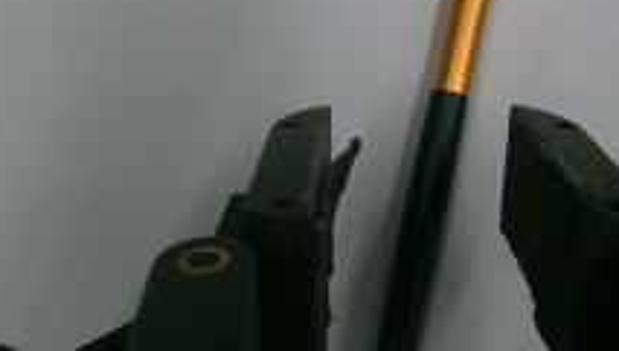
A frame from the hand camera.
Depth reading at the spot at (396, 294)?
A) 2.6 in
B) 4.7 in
B
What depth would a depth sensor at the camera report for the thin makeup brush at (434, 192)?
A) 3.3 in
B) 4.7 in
B
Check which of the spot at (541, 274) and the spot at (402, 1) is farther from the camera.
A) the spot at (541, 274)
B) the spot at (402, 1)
B
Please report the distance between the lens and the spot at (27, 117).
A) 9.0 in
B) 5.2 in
B
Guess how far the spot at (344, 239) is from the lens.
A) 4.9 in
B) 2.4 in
A
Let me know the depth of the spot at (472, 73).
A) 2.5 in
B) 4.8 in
B
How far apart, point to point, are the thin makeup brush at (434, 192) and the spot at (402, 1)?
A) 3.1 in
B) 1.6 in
B
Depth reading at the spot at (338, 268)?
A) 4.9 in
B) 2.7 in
A
